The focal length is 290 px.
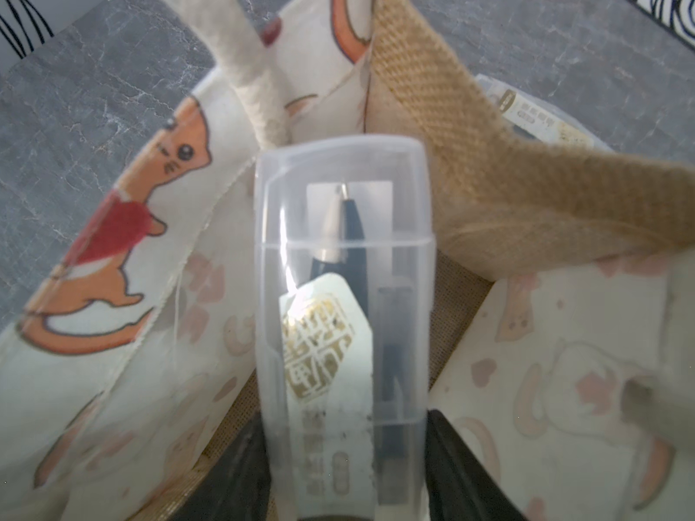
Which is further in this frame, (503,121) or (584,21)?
(584,21)

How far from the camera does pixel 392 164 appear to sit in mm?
69

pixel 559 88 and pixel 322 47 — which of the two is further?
pixel 559 88

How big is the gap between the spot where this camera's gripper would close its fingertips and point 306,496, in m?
0.023

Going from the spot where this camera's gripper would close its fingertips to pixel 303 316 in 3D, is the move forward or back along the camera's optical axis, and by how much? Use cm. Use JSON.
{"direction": "back", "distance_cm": 2.6}

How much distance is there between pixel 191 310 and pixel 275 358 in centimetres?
4.8

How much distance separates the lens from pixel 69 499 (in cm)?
9.1

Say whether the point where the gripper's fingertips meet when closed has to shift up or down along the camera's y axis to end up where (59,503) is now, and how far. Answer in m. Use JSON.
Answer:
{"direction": "down", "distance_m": 0.019}

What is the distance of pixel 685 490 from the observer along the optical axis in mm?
69

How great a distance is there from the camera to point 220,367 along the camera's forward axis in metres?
0.137

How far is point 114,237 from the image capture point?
2.70 inches

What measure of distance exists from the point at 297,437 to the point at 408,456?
0.097 feet

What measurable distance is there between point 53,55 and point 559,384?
420mm

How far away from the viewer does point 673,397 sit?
74mm

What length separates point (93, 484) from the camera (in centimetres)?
9.6

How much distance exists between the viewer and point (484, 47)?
0.242 meters

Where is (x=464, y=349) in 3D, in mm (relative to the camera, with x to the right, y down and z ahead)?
(70, 50, 177)

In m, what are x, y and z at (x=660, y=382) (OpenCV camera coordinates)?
(0.083, 0.030, 0.078)

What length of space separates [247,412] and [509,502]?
0.539 ft

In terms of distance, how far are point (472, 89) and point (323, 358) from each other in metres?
0.069

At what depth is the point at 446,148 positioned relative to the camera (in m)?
0.086

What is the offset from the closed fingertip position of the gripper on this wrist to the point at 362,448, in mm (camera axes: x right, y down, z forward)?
(4, -6, -22)

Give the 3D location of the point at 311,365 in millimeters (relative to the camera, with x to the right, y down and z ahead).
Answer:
(-9, 24, 70)

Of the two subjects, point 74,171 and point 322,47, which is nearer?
point 322,47

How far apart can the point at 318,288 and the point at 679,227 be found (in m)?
0.095
